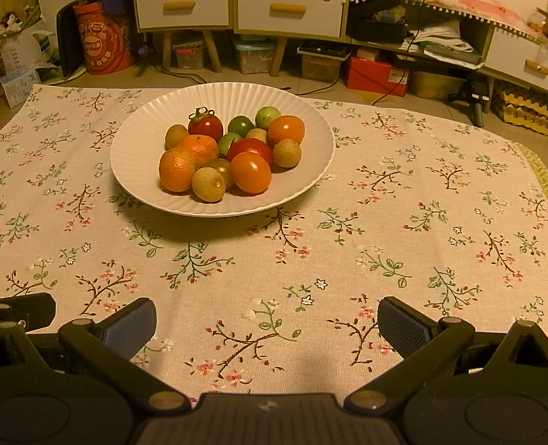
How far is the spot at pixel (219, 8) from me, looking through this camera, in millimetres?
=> 1021
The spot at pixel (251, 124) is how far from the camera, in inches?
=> 13.4
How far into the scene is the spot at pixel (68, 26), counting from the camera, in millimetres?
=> 1084
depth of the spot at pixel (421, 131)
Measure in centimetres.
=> 39.1
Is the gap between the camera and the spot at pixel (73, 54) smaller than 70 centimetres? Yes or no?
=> No
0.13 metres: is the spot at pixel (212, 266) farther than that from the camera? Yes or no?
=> Yes
